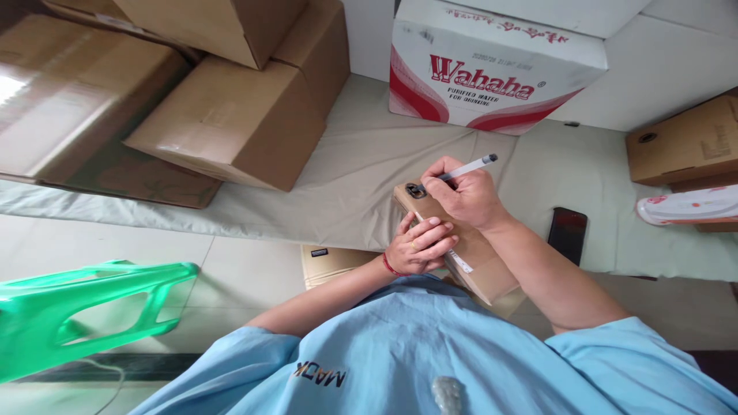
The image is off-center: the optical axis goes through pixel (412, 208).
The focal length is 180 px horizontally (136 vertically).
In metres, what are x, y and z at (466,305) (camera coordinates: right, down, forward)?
(0.094, 0.223, 0.316)

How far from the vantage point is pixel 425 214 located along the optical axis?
0.253 meters

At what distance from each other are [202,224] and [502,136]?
66.2 centimetres

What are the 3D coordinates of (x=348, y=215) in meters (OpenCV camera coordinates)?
(-0.122, 0.020, 0.351)

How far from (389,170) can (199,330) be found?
1156mm

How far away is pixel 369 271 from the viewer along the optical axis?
0.305m

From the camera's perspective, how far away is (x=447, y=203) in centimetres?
19.7

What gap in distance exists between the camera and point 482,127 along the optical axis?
438mm

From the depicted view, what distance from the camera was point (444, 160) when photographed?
20.2 cm

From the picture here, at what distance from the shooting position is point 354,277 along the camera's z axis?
0.979ft

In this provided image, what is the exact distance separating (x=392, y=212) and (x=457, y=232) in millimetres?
152

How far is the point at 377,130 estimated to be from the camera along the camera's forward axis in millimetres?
404

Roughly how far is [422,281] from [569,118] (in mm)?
677

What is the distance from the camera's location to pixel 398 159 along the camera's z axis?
0.393 m

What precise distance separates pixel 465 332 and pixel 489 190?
0.247m

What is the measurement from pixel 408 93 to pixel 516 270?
448 mm

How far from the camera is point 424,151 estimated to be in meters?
0.404

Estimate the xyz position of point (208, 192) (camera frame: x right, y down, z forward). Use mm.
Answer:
(-348, -34, 312)
